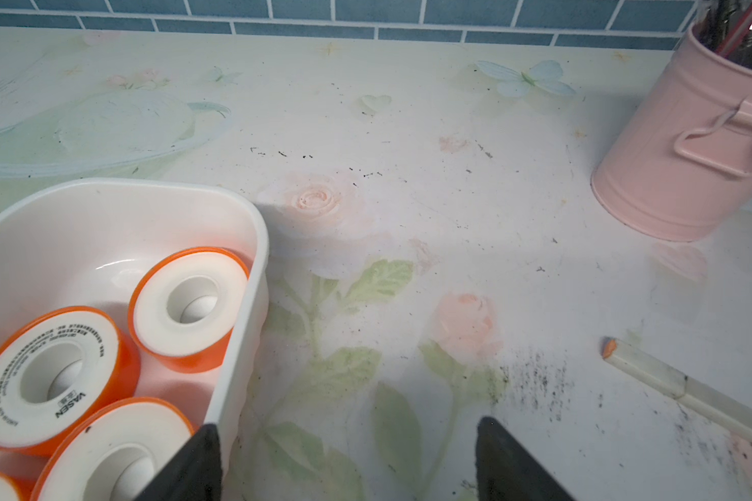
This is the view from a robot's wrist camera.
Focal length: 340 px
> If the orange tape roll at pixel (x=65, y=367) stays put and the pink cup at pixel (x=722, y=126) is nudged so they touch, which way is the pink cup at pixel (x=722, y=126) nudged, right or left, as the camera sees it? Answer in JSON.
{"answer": "left"}
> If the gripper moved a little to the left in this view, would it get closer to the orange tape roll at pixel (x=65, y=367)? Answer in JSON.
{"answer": "yes"}
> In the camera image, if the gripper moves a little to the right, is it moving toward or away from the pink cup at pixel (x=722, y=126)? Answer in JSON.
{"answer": "toward"}
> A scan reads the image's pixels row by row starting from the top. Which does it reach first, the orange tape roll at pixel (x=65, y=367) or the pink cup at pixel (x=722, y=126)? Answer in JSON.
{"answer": "the pink cup"}
